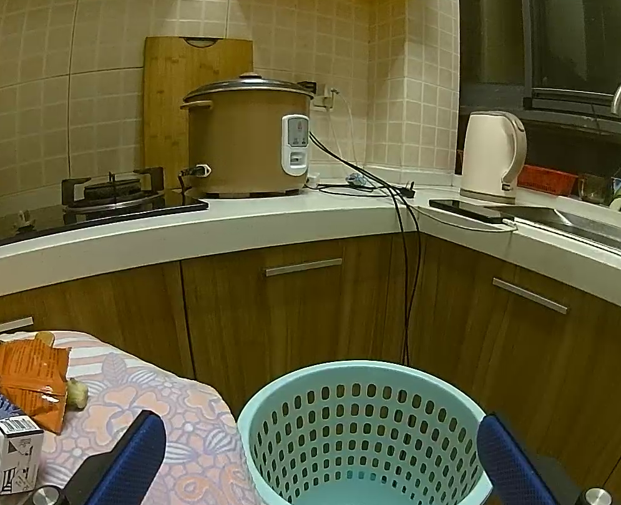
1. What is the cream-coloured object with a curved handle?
An electric kettle
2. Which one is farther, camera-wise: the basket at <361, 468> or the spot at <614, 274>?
The basket at <361, 468>.
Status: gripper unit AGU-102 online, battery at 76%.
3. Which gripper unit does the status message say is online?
The gripper unit that is online is AGU-102.
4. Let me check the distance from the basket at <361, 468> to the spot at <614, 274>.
45.5 centimetres.
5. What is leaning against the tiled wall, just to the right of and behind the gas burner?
It is a wooden cutting board.
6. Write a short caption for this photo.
A kitchen corner with wood-grain cabinets, a pale countertop and a teal plastic basket in front.
